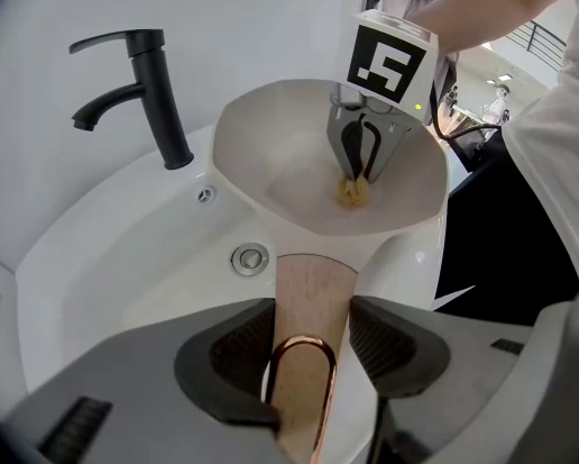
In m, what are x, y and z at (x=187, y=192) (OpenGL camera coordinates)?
(-0.140, 0.050, -0.214)

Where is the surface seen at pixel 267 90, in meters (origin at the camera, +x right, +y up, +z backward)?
(-0.044, 0.236, -0.228)

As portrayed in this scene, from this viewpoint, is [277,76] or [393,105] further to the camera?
[277,76]

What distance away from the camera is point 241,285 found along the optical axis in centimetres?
25.8

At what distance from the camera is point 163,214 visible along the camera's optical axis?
0.656 feet

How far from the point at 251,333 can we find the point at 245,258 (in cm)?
21.1

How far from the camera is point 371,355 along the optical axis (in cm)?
6.9

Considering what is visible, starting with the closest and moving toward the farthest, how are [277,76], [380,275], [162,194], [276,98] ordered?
[380,275] < [162,194] < [276,98] < [277,76]

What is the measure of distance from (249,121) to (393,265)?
0.277 m

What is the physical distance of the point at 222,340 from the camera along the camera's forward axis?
54mm

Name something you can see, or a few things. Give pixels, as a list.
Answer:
- white sink (120,272)
- black faucet (147,93)

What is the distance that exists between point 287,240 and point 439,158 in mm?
229

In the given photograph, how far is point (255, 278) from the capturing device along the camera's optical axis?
264mm

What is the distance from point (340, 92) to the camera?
0.124 m

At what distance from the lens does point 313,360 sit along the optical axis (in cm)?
7.7

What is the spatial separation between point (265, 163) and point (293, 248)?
0.633 feet

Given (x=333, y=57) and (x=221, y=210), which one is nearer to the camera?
(x=221, y=210)

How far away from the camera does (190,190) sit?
0.214 m
